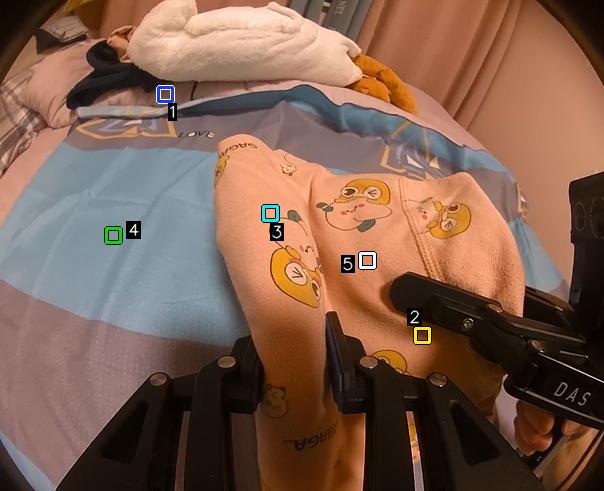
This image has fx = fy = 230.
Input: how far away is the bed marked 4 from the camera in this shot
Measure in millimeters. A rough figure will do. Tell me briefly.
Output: 161 mm or so.
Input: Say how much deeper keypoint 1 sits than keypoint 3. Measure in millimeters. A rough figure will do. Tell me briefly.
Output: 207 mm behind.
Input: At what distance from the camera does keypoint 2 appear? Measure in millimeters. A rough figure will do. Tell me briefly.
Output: Estimated at 98 mm.
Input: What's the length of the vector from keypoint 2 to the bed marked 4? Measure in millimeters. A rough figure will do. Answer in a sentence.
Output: My estimate is 247 mm.
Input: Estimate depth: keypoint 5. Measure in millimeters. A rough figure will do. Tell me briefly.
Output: Estimated at 117 mm.
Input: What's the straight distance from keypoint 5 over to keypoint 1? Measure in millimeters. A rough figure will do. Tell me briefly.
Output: roughly 479 mm
